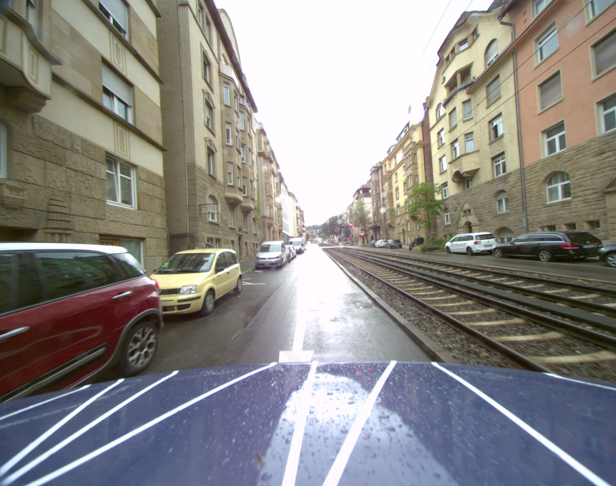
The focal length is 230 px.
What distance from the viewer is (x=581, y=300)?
5.65m

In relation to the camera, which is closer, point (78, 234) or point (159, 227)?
point (78, 234)

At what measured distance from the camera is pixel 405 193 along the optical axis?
40.5 metres

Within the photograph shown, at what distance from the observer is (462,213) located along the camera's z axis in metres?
24.6

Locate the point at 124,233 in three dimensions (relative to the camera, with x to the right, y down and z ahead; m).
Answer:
(-6.59, -0.35, 8.58)

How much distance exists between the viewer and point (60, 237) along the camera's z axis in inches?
248

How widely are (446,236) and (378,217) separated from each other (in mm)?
27317

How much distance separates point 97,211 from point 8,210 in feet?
7.22

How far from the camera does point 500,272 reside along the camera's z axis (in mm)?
9294

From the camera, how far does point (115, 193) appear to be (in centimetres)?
859

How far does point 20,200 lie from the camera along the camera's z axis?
559 centimetres

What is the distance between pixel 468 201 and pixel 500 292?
68.5 ft

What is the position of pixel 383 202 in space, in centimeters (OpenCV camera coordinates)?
(1765, -955, 5400)

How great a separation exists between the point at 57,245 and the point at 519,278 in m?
14.3

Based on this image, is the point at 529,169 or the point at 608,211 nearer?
the point at 608,211

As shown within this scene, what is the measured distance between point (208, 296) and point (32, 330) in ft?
11.5

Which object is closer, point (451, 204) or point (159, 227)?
point (159, 227)

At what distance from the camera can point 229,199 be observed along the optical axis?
18570 millimetres

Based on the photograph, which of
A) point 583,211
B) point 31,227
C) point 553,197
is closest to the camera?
point 31,227

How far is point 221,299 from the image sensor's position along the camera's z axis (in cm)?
620

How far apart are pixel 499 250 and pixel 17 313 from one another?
1877 cm

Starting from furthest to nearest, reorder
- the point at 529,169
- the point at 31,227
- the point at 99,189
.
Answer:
the point at 529,169
the point at 99,189
the point at 31,227

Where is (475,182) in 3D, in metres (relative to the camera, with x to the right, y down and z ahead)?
(16.65, -6.00, 22.65)
